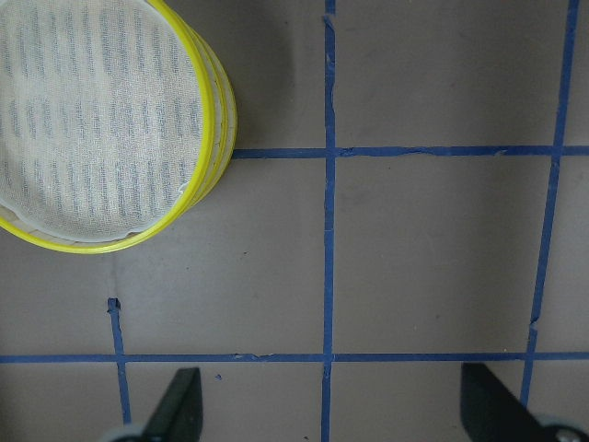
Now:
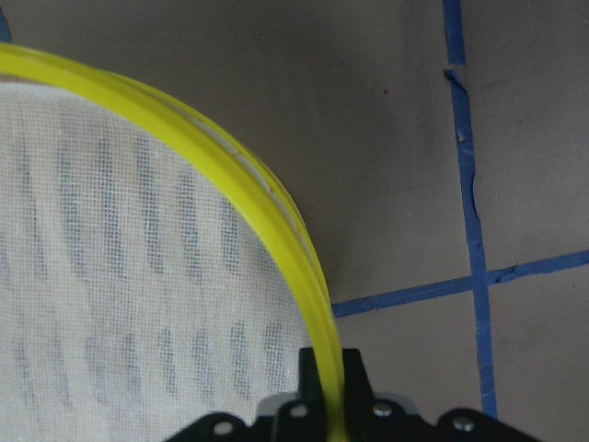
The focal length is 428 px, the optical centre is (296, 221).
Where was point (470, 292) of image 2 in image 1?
[324, 159]
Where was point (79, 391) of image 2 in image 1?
[85, 123]
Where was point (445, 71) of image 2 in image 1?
[323, 16]
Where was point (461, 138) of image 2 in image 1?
[328, 59]
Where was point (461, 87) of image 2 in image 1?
[331, 28]
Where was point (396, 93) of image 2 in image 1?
[292, 25]
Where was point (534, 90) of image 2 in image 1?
[375, 38]
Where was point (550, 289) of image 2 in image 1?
[375, 167]
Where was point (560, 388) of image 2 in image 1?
[377, 237]
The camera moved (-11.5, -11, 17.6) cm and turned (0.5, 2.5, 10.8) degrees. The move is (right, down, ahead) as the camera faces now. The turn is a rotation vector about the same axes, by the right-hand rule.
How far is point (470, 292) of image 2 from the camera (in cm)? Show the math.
Match in image 1: (324, 159)
Lens distortion: small
Corrected for the turn = (324, 159) rotated by (-0.5, -2.5, -10.8) degrees = (294, 160)
Disparity in x = 294 - 470 = -176 px
Pixels from centre = 294 - 296 = -2 px
Depth = (focal length × move right - pixels from centre × move ahead) / disparity = (428 × (-11.5) - (-2) × 17.6) / (-176) = (-4922 - (-35.2)) / (-176) = -4886.8 / (-176) = 27.8 cm
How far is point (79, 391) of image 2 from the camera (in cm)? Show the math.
Match in image 1: (85, 123)
Lens distortion: small
Corrected for the turn = (85, 123) rotated by (-0.5, -2.5, -10.8) degrees = (47, 169)
Disparity in y = 169 - 391 = -222 px
Pixels from centre = 169 - 221 = -52 px
Depth = (focal length × move down - pixels from centre × move ahead) / disparity = (428 × (-11) - (-52) × 17.6) / (-222) = (-4708 - (-915.2)) / (-222) = -3792.8 / (-222) = 17.1 cm
